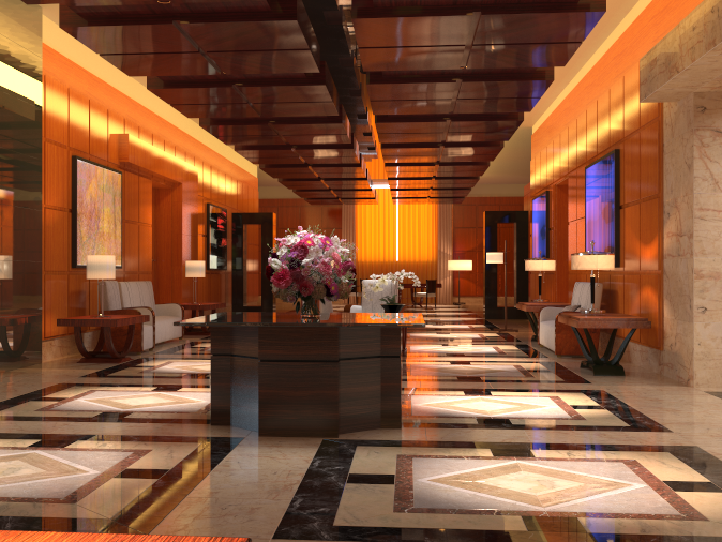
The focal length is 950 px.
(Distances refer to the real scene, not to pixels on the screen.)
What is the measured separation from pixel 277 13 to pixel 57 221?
473cm

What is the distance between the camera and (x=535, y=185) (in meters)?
19.7

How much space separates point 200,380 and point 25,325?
2534 mm

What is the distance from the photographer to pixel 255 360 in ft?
20.7

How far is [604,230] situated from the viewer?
41.0 feet

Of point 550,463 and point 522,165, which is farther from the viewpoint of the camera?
point 522,165

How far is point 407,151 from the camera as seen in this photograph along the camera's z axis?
17391 mm

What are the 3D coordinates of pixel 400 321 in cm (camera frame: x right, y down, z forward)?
(25, 33, 612)

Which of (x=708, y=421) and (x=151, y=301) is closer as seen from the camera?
(x=708, y=421)

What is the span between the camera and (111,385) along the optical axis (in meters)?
8.86

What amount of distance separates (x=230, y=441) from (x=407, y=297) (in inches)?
1097

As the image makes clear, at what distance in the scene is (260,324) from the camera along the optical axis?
597 cm

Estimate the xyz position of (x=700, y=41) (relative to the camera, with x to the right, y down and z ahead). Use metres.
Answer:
(2.64, -1.79, 7.57)

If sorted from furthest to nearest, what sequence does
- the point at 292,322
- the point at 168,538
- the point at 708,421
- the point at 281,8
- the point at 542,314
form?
the point at 542,314 > the point at 281,8 > the point at 708,421 > the point at 292,322 > the point at 168,538

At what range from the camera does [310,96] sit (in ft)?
39.2

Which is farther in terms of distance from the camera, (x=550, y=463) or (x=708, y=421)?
(x=708, y=421)

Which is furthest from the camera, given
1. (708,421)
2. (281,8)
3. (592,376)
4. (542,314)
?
(542,314)

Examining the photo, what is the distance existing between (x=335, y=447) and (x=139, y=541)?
3.99 meters

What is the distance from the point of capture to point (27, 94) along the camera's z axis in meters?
10.5

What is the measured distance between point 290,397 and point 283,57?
4737mm

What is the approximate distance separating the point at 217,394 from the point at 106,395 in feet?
6.47

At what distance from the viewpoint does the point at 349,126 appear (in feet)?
52.0

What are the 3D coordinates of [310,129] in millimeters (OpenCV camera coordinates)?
(-787, -2186, 14597)
